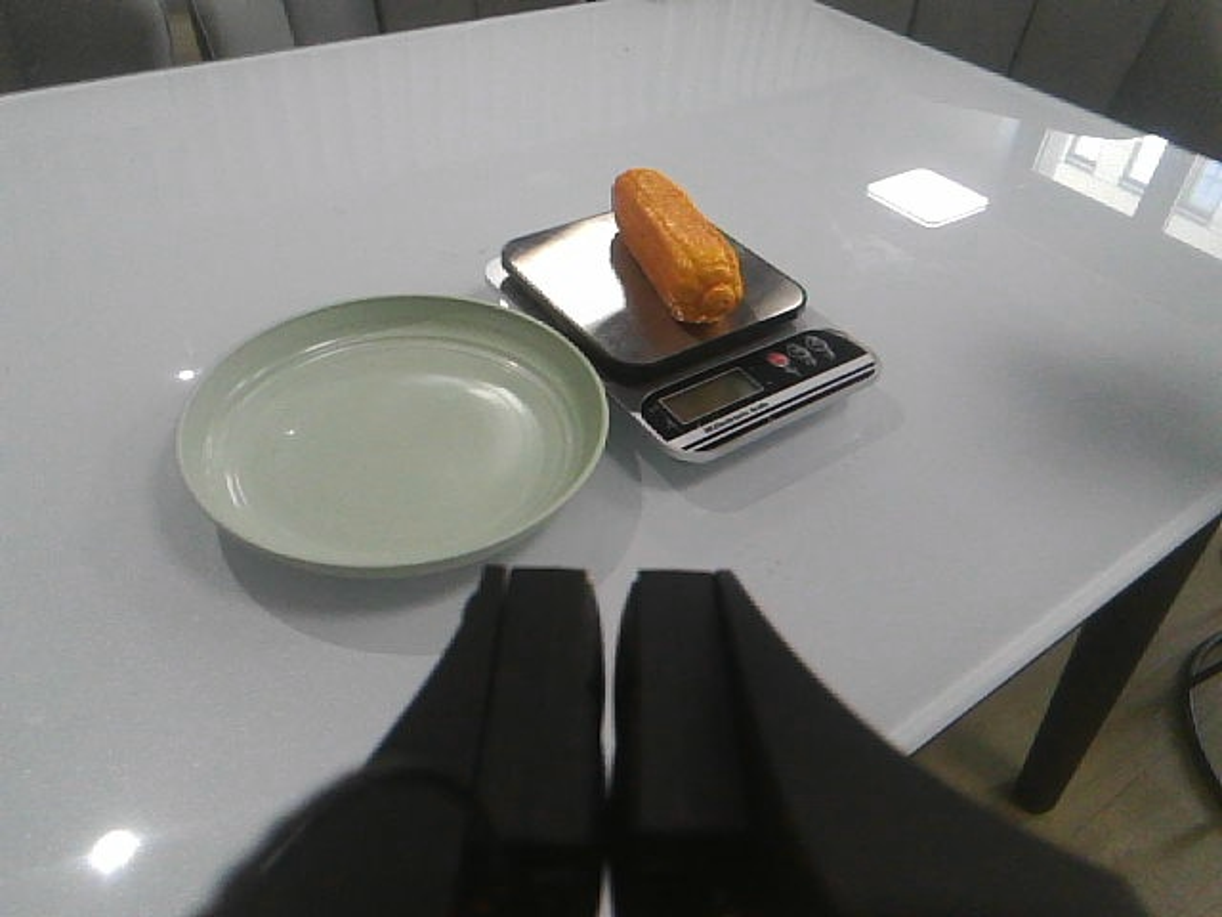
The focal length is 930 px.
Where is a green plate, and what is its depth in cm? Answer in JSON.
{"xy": [392, 430], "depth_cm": 46.4}
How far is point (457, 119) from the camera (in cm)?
78.0
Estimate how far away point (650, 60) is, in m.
0.91
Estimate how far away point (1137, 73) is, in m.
1.03
